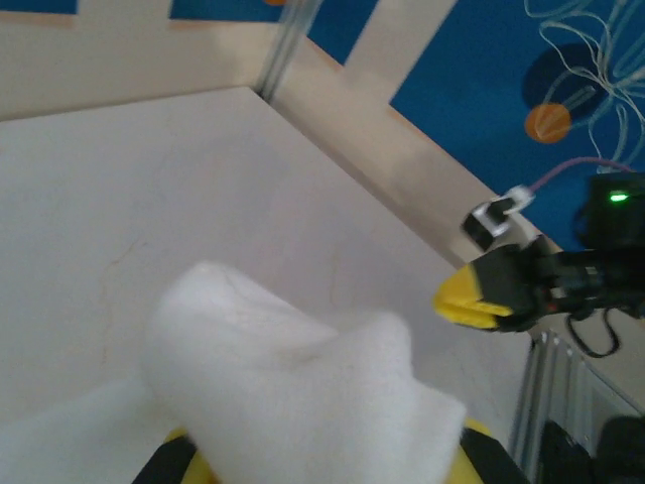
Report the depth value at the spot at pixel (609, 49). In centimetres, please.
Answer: 52.8 centimetres
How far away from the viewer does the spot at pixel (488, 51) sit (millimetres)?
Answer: 600 millimetres
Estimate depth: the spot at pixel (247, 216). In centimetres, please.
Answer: 54.1 centimetres
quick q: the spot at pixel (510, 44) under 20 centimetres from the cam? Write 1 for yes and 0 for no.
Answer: 0
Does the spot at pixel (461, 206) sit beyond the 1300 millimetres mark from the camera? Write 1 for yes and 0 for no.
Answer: 0
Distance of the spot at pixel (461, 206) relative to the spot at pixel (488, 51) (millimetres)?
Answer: 253 millimetres
